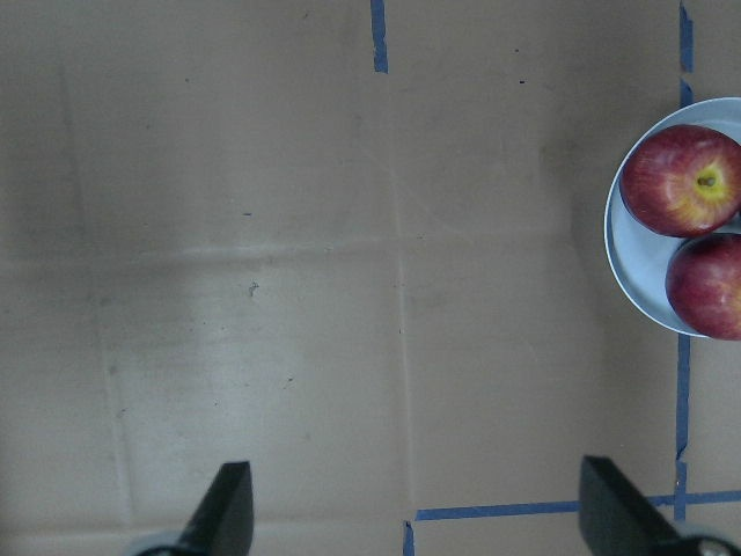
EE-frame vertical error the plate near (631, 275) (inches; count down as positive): -1.4
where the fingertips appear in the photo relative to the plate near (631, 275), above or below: below
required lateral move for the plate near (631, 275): right
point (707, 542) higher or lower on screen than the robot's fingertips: lower
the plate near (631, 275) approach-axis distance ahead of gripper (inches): 10.7
